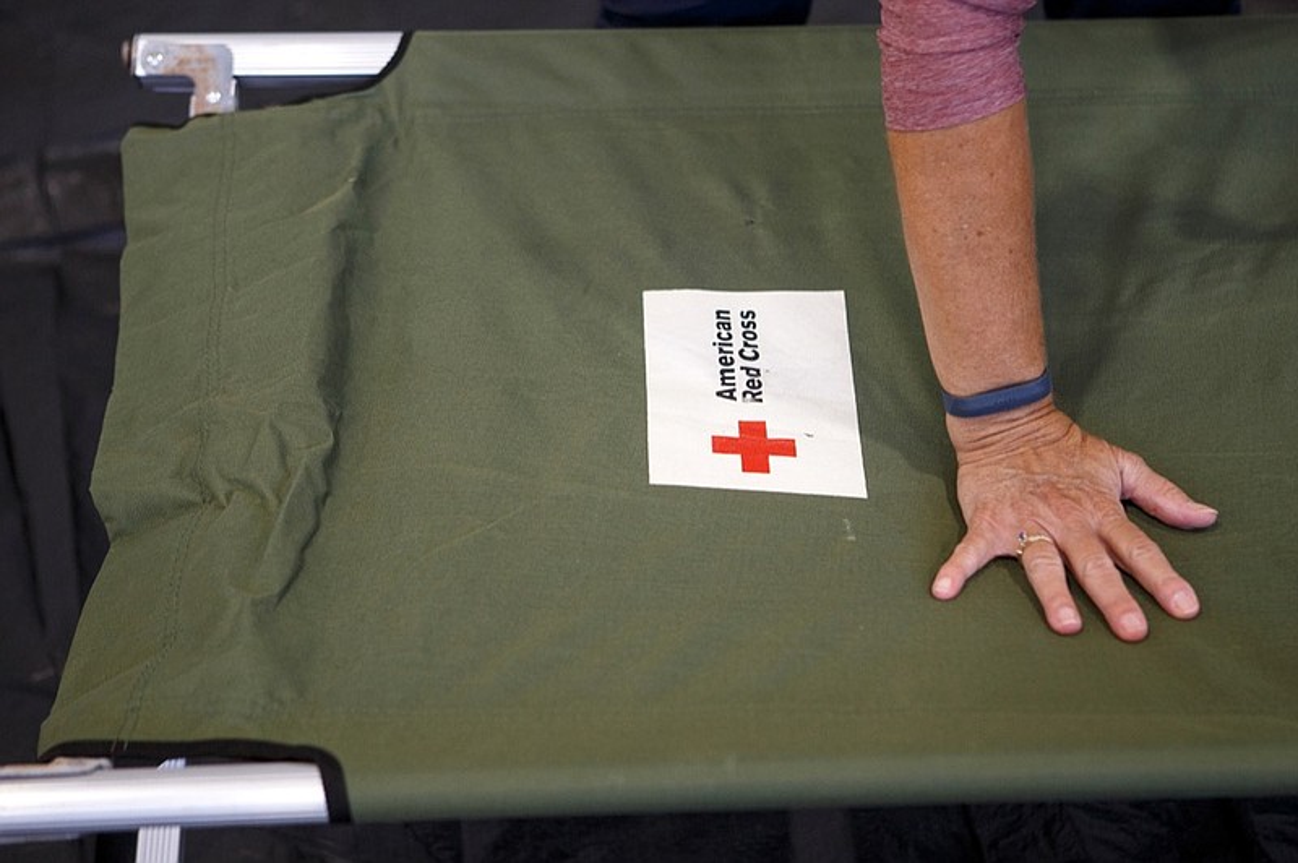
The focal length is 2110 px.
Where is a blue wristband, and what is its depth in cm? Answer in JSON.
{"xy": [998, 398], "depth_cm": 122.5}
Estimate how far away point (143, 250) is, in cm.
140.9
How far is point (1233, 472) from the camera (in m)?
1.268
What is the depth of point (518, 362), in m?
1.325
